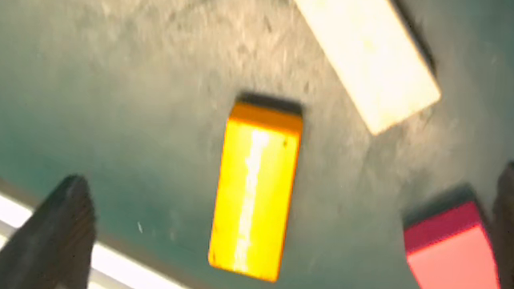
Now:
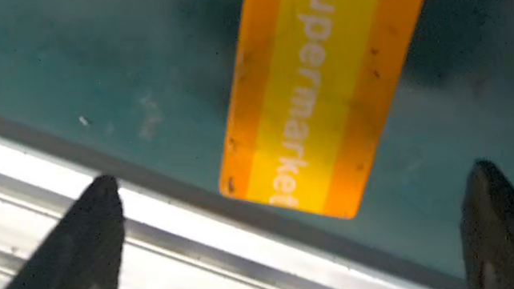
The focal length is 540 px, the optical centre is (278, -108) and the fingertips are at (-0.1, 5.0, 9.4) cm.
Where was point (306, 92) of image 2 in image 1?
[249, 201]
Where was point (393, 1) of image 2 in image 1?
[284, 154]
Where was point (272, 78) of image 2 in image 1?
[234, 192]
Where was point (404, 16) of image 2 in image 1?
[289, 162]
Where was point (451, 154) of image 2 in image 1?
[333, 249]
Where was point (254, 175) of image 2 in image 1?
[225, 250]
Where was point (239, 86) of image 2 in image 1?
[219, 196]
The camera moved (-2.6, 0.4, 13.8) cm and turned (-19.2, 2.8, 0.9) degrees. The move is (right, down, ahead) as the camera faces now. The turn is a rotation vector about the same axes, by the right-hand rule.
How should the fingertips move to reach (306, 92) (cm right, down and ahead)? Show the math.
In image 1: (249, 201)
Lens distortion: small, but non-square pixels can throw off triangulation
Depth by eye ≈ 9.5 cm
Right of the camera ≈ 0.5 cm
Down from the camera ≈ 3.3 cm
From the fingertips = (right, down, depth) − fingertips = (0.5, 3.3, 9.5) − (-0.1, 5.0, 9.4) = (0.6, -1.7, 0.1) cm
Would closing now pinch that exact spot? maybe
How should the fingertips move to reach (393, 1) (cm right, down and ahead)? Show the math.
In image 1: (284, 154)
Lens distortion: small
With the camera's turn undone = (284, 154) rotated by (19.2, -2.8, -0.9) degrees = (260, -45)
Parallax in x = 260 − 393 = -133 px
Pixels from centre = 260 − 278 = -18 px
Depth = (focal length × move right − pixels from centre × move ahead) ÷ parallax = (540 × (-2.6) − (-18) × 13.8) ÷ (-133) = (-1404 − (-248.4)) ÷ (-133) = -1155.6 ÷ (-133) = 8.7 cm
Right of the camera ≈ 1.9 cm
Down from the camera ≈ 1.6 cm
From the fingertips = (right, down, depth) − fingertips = (1.9, 1.6, 8.7) − (-0.1, 5.0, 9.4) = (2.0, -3.4, -0.7) cm
Would closing now pinch that exact spot? no
